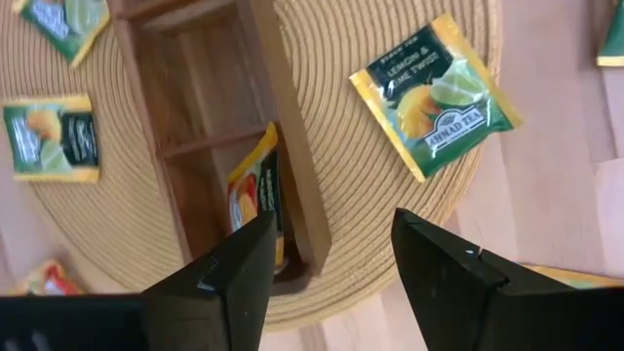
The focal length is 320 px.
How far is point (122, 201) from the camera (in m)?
0.242
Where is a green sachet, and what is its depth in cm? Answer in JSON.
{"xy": [427, 89], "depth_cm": 18.2}
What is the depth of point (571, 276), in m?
0.187
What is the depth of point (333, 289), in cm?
21.7
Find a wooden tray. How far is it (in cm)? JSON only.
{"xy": [202, 47], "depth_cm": 20.4}
